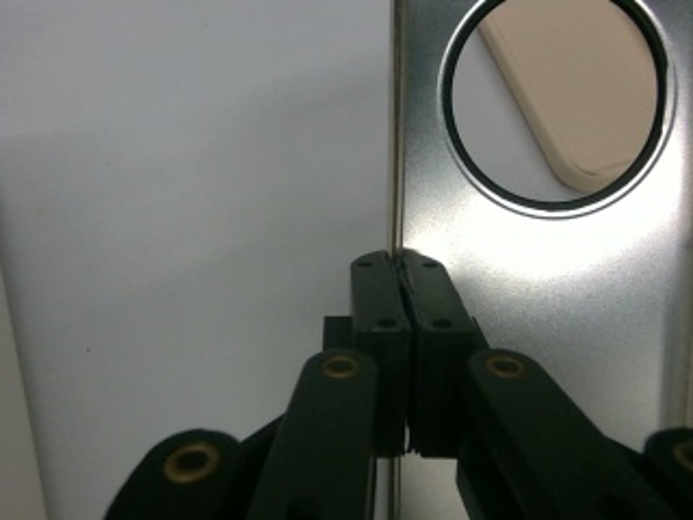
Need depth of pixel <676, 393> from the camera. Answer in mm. Roughly 98 mm.
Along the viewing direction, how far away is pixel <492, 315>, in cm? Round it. 10 cm from the camera.
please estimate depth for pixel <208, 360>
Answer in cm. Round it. That's 18 cm.
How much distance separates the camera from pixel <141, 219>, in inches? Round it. Somewhere near 8 in.
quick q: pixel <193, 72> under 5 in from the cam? No.
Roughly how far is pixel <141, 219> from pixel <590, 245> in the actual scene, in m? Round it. About 0.17 m apart.
